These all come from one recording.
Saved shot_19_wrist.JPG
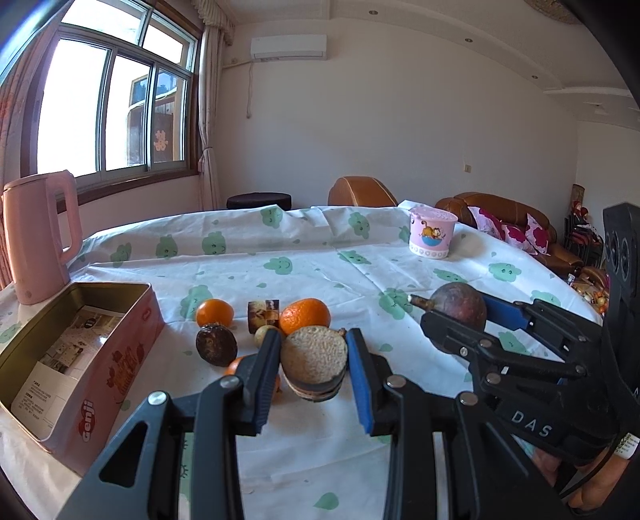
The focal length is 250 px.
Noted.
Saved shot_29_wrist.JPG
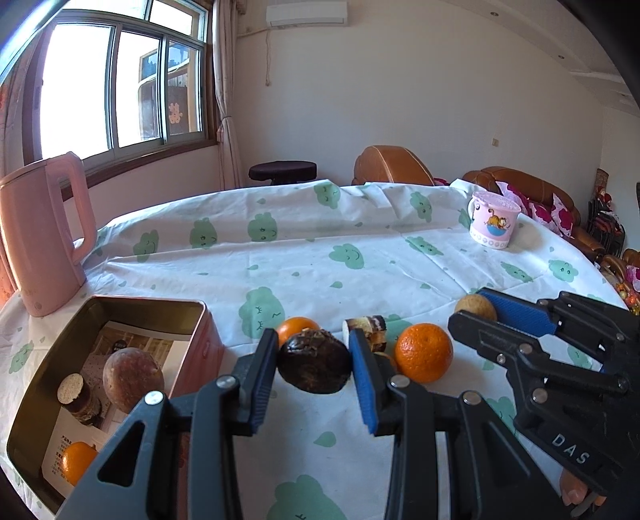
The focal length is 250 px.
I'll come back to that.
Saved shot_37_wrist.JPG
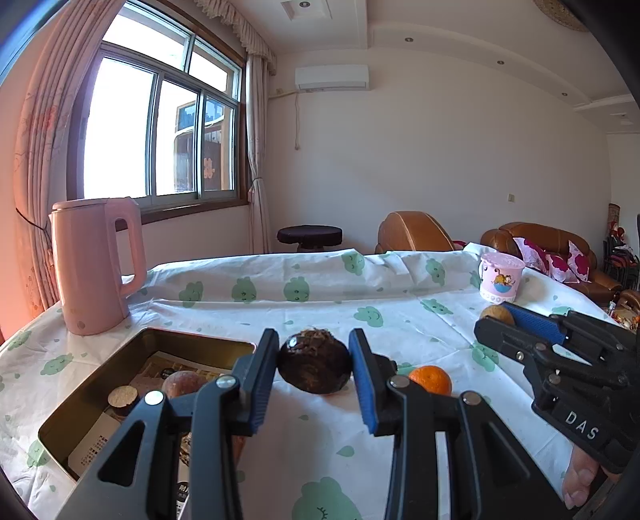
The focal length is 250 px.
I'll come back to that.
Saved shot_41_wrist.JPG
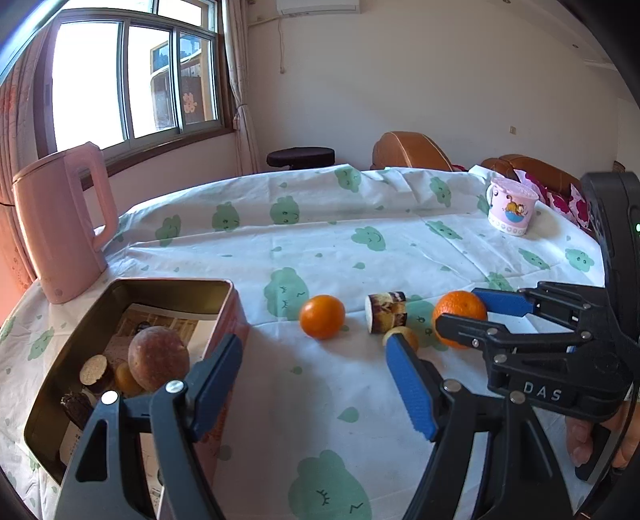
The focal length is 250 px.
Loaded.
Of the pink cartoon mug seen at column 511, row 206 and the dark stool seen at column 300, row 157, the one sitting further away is the dark stool.
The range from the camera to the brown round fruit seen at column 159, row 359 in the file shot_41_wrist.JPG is 5.1 inches.
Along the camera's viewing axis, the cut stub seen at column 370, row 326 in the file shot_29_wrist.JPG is 6.8 inches out.
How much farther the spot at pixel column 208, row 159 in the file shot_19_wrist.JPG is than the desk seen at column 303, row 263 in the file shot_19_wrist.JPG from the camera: 63.9 inches.
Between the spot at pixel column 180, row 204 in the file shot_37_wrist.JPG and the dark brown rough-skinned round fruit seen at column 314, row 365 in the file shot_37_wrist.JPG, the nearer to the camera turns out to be the dark brown rough-skinned round fruit seen at column 314, row 365 in the file shot_37_wrist.JPG.
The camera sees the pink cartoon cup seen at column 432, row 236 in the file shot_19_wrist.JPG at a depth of 16.4 inches.
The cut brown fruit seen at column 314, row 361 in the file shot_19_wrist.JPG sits 4.2 inches from the camera.
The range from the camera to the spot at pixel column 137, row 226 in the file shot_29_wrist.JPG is 12.4 inches.
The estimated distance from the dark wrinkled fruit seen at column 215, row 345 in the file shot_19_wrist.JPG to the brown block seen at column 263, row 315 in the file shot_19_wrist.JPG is 2.1 inches.
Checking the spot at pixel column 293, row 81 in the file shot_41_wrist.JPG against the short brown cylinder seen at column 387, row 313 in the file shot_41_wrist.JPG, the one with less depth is the short brown cylinder seen at column 387, row 313 in the file shot_41_wrist.JPG.
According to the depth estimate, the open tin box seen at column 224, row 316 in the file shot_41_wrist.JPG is 6.2 inches from the camera.
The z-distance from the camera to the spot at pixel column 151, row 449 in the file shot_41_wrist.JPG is 4.2 inches.
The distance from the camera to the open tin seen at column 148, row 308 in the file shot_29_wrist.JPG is 7.0 inches.
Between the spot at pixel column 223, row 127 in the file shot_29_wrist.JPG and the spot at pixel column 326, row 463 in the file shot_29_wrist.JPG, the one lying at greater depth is the spot at pixel column 223, row 127 in the file shot_29_wrist.JPG.
